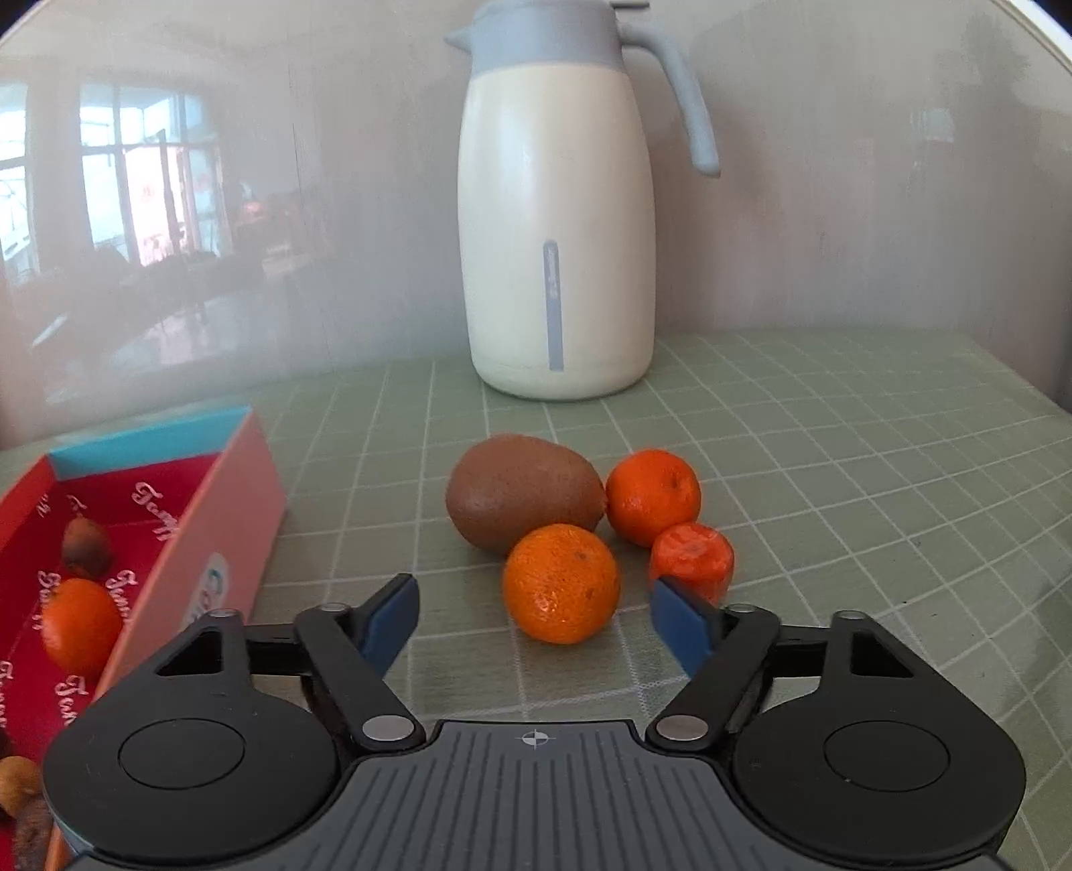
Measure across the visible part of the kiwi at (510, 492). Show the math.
Real span ~ 5.7 cm
Endpoints: (447, 511), (594, 469)
Span in the image = sqrt((594 - 447)**2 + (511 - 469)**2) = 153 px
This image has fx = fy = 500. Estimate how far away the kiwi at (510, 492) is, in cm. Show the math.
Depth = focal length * real span / span in the image = 500 * 5.7 / 153 = 18.6 cm
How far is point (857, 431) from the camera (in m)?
0.264
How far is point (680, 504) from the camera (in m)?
0.181
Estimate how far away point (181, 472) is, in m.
0.214
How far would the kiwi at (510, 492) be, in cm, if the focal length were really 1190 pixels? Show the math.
Depth = focal length * real span / span in the image = 1190 * 5.7 / 153 = 44.3 cm
